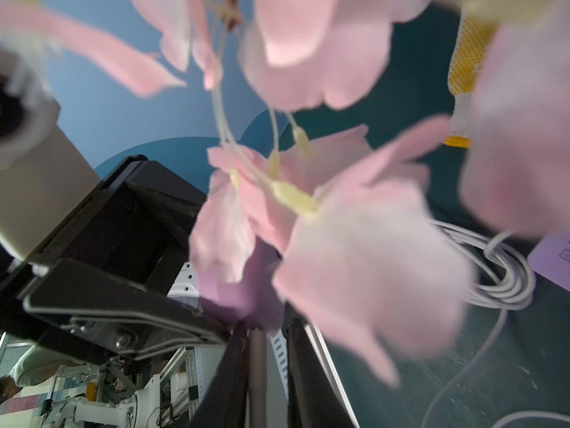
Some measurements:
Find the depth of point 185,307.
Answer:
91 millimeters
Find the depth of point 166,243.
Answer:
138 millimeters
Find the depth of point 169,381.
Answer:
831 millimeters
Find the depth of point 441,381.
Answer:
281 millimeters
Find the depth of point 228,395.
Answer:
65 millimeters
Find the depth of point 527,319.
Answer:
241 millimeters
